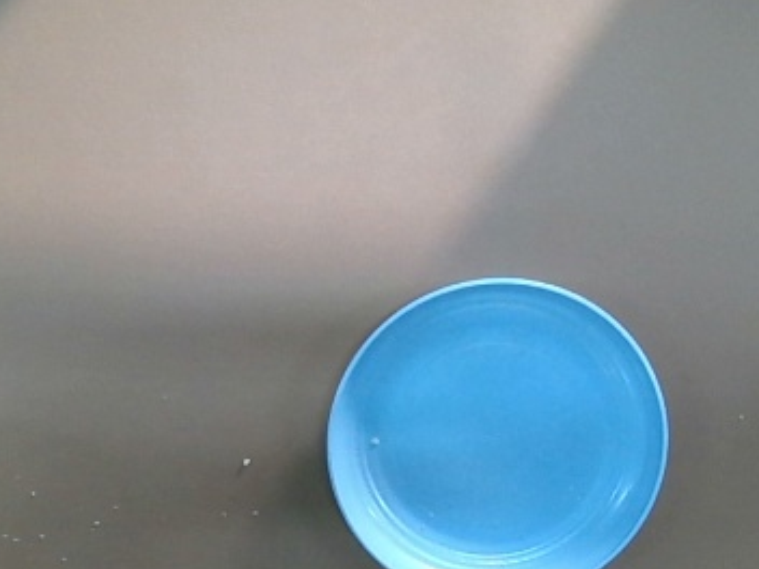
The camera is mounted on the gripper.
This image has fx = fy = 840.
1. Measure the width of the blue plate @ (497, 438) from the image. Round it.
0.20m.
